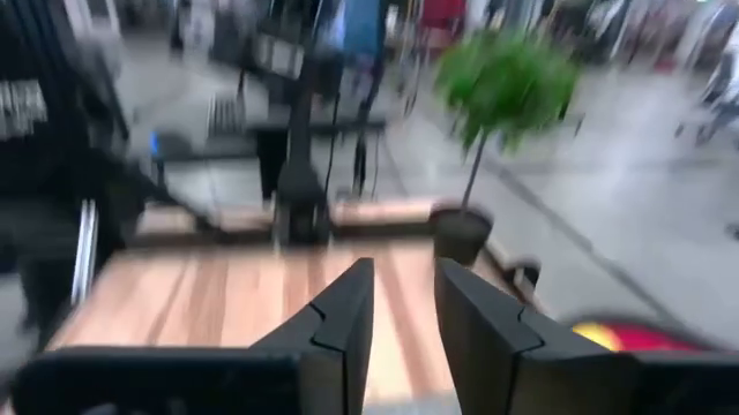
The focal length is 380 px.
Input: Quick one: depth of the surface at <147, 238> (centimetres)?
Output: I'd say 74.1 centimetres.
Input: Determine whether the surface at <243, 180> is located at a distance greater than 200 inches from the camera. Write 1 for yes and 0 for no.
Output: 0
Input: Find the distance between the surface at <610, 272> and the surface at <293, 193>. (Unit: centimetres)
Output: About 212.9 centimetres apart.
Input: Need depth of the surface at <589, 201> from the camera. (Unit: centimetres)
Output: It's roughly 294.3 centimetres from the lens.
